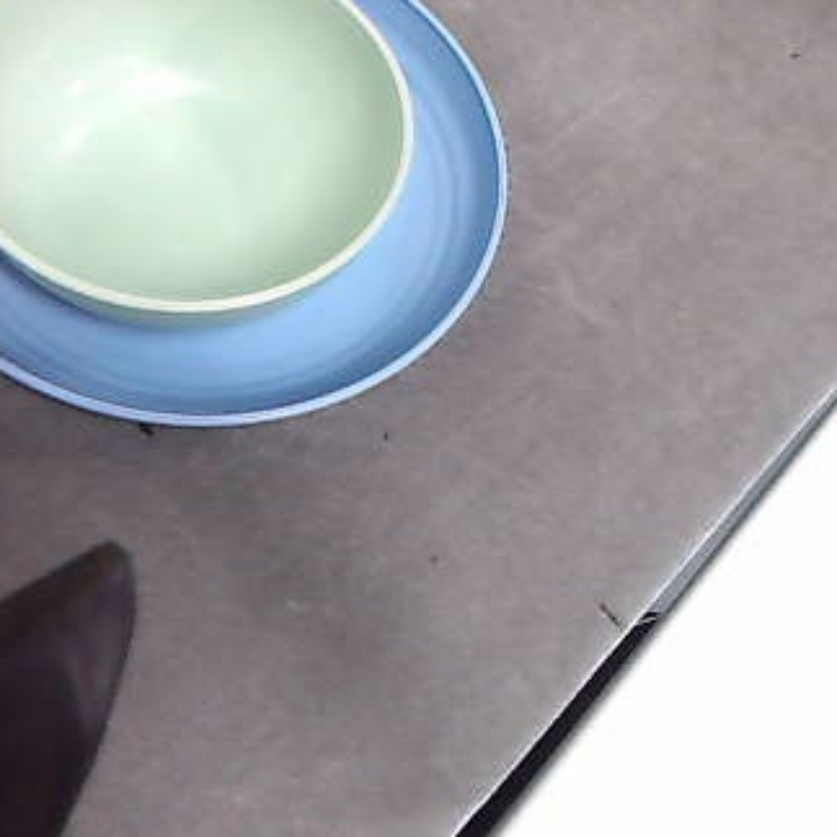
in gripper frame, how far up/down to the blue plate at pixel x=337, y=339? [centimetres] The up/down move of the end effector in its own frame that lines it up with the blue plate at pixel x=337, y=339 is 8.2 centimetres down.
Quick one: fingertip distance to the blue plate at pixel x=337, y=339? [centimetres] About 27.9 centimetres from the blue plate at pixel x=337, y=339.
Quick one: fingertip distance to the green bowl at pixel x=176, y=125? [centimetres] About 33.0 centimetres from the green bowl at pixel x=176, y=125.
